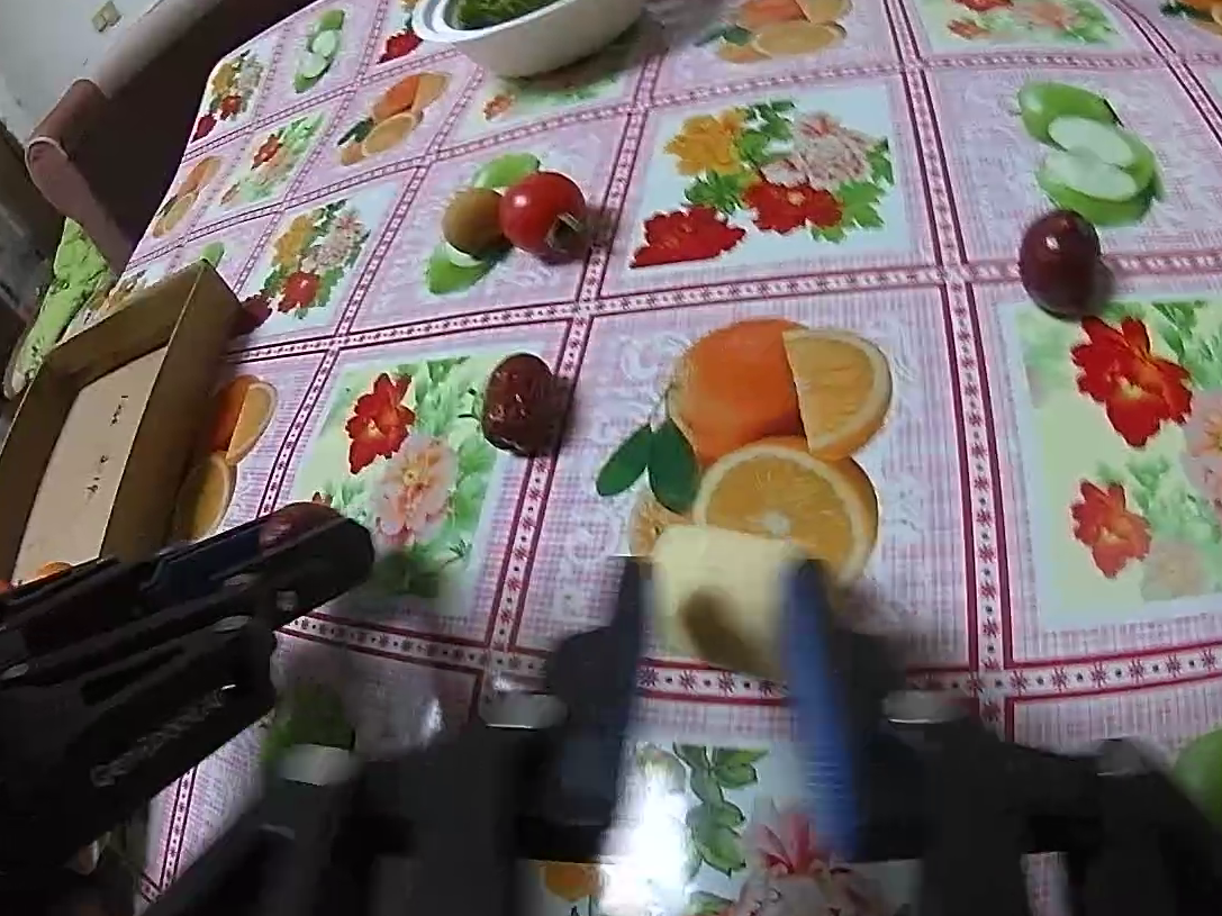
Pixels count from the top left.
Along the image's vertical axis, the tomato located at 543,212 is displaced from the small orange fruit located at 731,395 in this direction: up.
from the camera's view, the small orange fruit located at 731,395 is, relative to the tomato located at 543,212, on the right.
